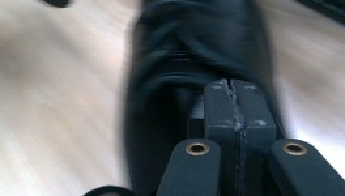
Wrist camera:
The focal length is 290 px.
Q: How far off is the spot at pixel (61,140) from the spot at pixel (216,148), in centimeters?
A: That's roughly 21.6 cm.
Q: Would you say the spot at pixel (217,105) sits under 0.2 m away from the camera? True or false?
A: True.
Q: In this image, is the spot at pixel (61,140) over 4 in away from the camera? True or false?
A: True.
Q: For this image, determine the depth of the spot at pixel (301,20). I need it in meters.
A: Depth: 0.229 m.
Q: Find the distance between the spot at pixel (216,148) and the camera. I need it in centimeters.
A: The spot at pixel (216,148) sits about 7.1 cm away.
